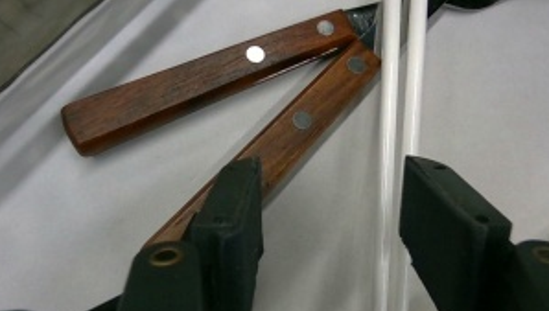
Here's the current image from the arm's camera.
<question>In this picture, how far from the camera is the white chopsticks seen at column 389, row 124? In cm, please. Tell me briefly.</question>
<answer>I'd say 13.7 cm.</answer>
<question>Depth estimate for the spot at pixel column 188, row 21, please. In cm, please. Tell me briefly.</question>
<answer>Estimated at 14.4 cm.</answer>
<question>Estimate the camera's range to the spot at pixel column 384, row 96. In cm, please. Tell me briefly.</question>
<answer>The depth is 13.8 cm.</answer>
